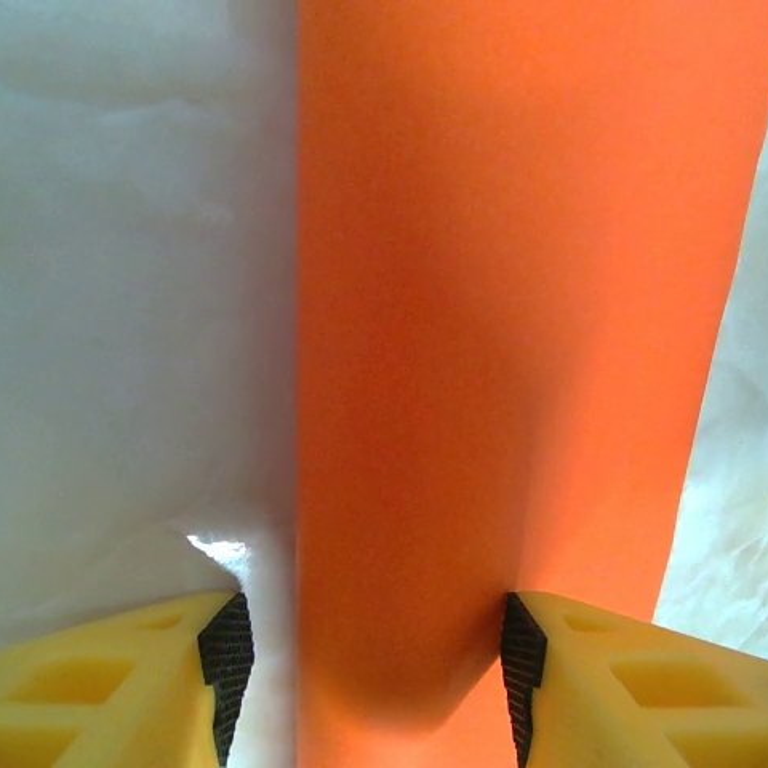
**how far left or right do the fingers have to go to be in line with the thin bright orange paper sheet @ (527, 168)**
right: 0.8in

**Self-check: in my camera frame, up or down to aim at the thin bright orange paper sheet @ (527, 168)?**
up

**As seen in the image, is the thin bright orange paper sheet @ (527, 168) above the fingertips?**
yes

